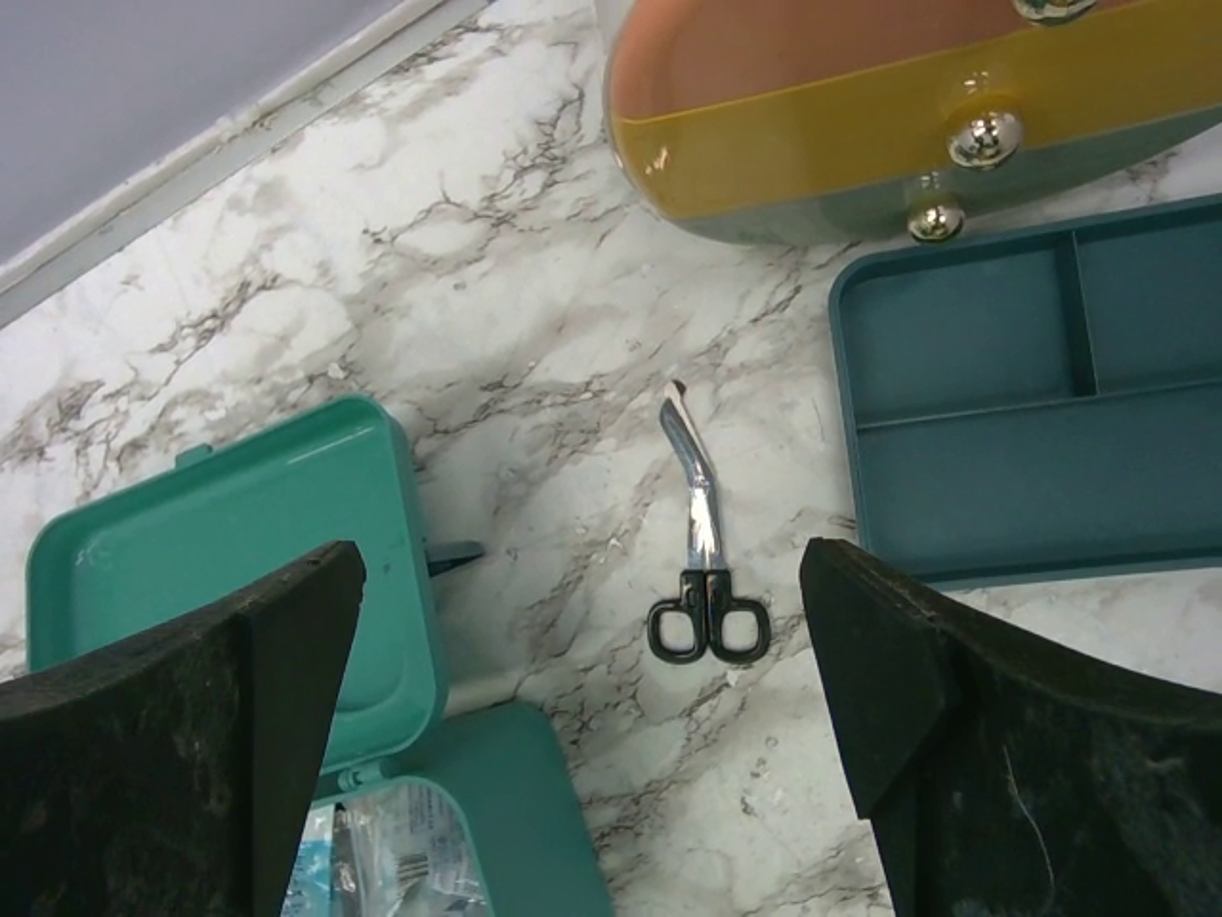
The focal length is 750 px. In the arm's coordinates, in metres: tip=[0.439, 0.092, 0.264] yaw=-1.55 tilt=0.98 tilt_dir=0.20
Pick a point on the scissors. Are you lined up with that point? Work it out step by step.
Scissors: at (707, 602)
Spot straight below the gripper: (718, 530)
Gap right in the image ≈ -0.007 m
Gap up in the image ≈ -0.036 m
Image right, in the arm's axes = (cos(yaw), sin(yaw)) = (cos(-1.55), sin(-1.55)) = (0.021, -1.000)
Image up, in the arm's axes = (-sin(yaw), cos(yaw)) = (1.000, 0.021)
Move = gap right × image right + gap up × image up = -0.007 × (0.021, -1.000) + (-0.036) × (1.000, 0.021) = (-0.036, 0.006) m
Target = tip + move = (0.439, 0.092) + (-0.036, 0.006) = (0.403, 0.098) m
Length of the move = √((-0.036)² + 0.006²) = 0.036 m
Lined up (within 0.02 m)? 0.036 ≥ 0.02, so no
